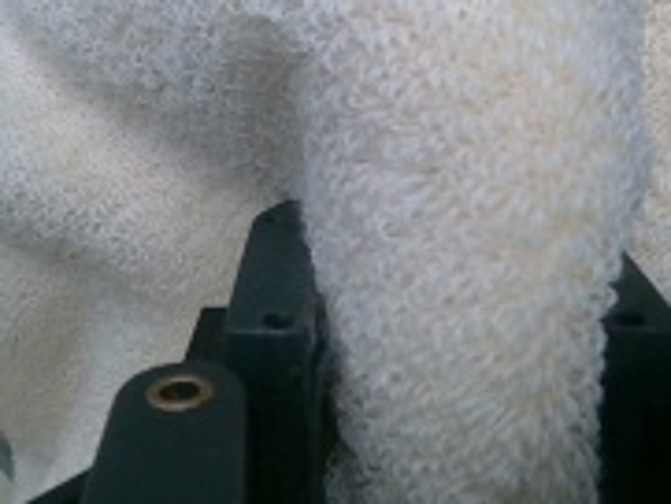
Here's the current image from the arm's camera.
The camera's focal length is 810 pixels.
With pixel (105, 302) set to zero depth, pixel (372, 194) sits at -1.9 inches.
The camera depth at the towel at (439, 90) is 3.2 inches.
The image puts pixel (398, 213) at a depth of 3.2 inches.
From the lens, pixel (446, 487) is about 3.2 inches away.
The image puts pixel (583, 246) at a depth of 3.1 inches.
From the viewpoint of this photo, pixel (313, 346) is 3.2 inches away.
